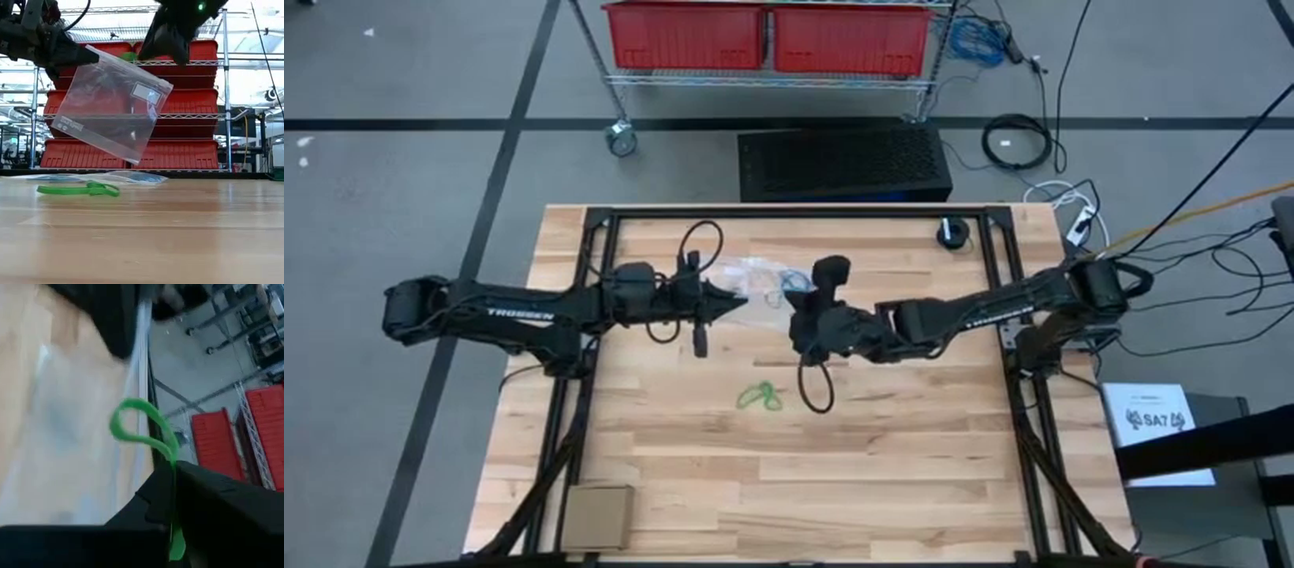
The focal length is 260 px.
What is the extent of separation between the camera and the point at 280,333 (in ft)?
10.944

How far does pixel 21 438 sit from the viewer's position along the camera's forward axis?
31.0cm

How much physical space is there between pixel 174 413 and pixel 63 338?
3.878 ft

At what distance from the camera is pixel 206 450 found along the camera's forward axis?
1.385m

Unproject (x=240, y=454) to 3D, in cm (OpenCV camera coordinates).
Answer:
(51.7, 14.6, 132.5)

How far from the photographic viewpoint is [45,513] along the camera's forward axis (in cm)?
29.7

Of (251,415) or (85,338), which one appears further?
(251,415)

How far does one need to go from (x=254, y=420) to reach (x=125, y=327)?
1.218 metres

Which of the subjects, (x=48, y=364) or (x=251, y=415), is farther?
(x=251, y=415)

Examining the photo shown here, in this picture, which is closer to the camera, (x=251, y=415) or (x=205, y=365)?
(x=251, y=415)

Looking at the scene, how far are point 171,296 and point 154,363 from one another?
2153mm

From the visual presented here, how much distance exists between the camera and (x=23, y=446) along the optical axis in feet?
1.010

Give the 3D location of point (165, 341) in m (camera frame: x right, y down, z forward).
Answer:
(0.246, -0.881, 2.687)

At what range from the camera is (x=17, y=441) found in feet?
1.000

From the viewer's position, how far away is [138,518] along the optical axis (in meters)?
0.060

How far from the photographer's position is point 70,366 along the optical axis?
16.59 inches

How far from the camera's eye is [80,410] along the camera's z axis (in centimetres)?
40.1

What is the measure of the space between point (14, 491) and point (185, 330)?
340.6 centimetres

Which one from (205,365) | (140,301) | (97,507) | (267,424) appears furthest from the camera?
(205,365)

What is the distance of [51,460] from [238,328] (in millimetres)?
4223

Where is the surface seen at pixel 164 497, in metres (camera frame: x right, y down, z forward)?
(0.006, 0.020, 0.073)

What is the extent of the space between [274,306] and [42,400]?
11.816 ft

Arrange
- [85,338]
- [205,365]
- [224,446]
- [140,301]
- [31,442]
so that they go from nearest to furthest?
[140,301], [31,442], [85,338], [224,446], [205,365]
